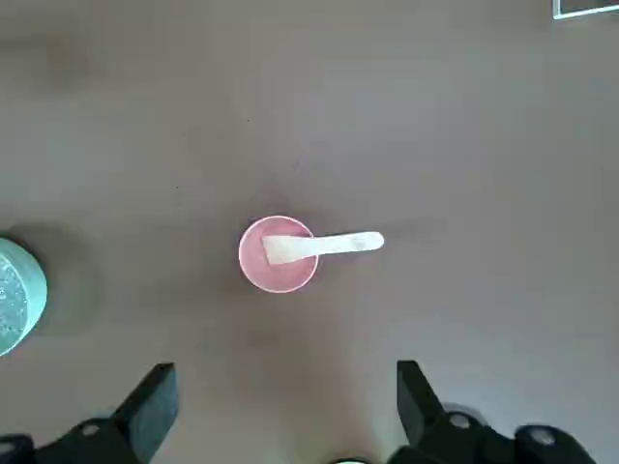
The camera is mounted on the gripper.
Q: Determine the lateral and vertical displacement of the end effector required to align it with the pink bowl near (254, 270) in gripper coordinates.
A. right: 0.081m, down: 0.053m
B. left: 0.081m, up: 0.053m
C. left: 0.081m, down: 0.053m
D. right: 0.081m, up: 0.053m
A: C.
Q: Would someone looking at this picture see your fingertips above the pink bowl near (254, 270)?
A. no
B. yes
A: A.
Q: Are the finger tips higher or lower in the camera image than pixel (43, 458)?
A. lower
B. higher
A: B.
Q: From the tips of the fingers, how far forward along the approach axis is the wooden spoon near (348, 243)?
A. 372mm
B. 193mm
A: A.
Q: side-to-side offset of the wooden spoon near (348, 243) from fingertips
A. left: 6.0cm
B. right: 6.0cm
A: B.
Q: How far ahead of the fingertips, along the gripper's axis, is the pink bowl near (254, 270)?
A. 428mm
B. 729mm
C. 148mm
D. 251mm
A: A.
